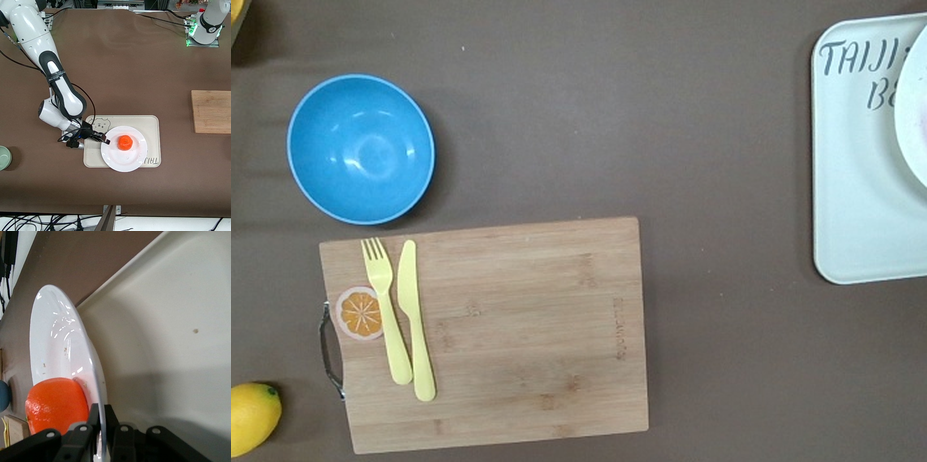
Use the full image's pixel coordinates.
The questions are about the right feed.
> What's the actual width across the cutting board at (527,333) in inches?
12.8 inches
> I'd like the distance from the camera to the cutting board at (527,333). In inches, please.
21.2 inches
